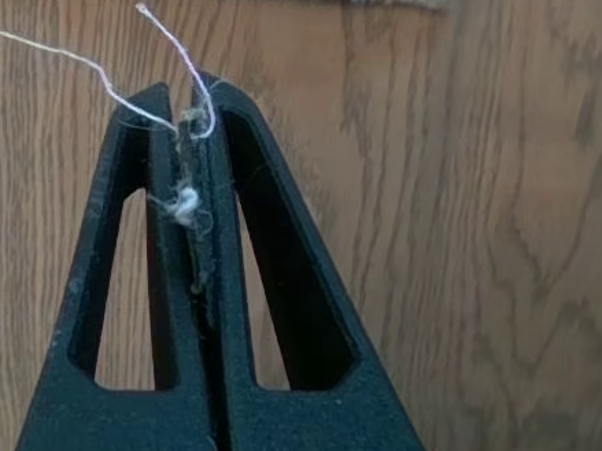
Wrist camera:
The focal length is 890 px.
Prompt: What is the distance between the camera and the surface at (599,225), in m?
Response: Its depth is about 0.538 m.

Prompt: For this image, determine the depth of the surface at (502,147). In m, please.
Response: Somewhere near 0.510 m.

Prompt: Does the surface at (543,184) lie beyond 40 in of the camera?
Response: nope

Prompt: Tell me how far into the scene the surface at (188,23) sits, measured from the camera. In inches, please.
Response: It's 17.8 in away.

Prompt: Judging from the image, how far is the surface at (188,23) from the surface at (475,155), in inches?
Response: It comes to 6.8 in.

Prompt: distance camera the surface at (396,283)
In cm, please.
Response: Its depth is about 53.3 cm.

